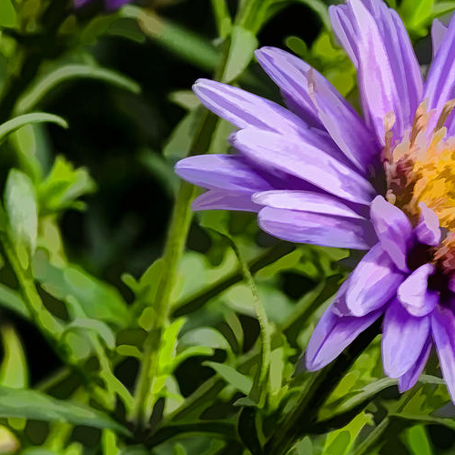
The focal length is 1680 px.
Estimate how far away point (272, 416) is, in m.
0.121
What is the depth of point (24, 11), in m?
0.147
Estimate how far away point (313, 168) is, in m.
0.113
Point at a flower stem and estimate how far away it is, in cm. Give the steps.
Location: (167, 275)
Edges: (135, 422), (206, 114)
Apparent size = √((206 − 135)² + (422 − 114)²) = 316 px
Real size ≈ 2.5 cm
Depth = focal length × real size / apparent size = 1680 × 2.5 / 316 = 13.3 cm
